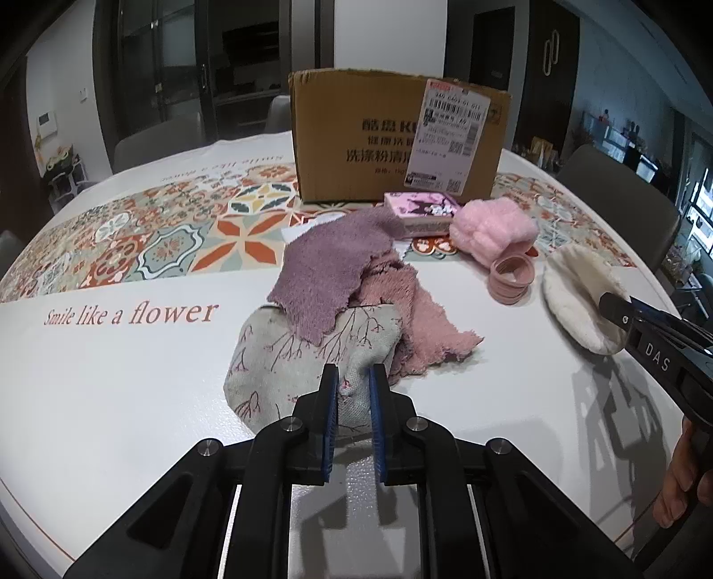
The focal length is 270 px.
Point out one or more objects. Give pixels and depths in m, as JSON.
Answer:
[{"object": "grey branch-print pouch", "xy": [285, 356], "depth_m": 0.134}, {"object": "purple cloth", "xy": [329, 276], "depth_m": 0.169}]

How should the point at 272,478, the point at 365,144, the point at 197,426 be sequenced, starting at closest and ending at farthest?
the point at 272,478
the point at 197,426
the point at 365,144

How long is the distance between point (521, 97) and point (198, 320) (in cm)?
285.7

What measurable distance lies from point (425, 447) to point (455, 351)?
0.295 ft

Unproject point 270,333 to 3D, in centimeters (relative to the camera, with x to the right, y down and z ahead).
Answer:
(-4.6, 1.7, 14.8)

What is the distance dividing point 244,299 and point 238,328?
2.7 centimetres

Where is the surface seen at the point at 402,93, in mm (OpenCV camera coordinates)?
(46, -198, 201)

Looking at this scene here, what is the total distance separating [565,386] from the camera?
0.141 meters

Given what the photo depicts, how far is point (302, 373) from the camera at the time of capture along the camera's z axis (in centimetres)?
12.4

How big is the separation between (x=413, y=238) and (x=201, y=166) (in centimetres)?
47.1

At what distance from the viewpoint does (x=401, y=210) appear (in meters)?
0.231

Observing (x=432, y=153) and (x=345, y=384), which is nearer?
(x=345, y=384)

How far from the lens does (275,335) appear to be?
14.7 cm

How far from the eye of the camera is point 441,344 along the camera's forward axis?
152 millimetres

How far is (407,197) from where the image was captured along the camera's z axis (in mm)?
249

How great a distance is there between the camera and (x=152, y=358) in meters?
0.152

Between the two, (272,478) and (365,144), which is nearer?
(272,478)

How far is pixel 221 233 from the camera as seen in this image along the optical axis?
256 millimetres
